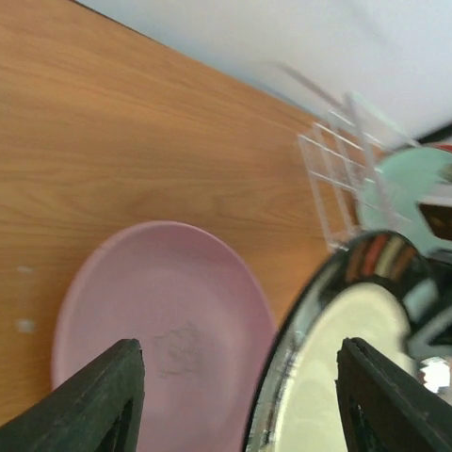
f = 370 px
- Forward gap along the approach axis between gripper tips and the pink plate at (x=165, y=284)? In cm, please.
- Looks like 18 centimetres.
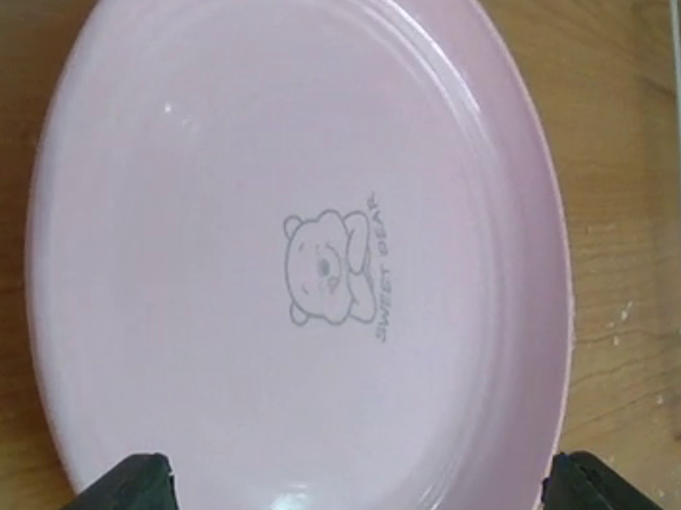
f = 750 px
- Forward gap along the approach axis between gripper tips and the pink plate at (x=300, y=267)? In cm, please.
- Looks like 11 centimetres.
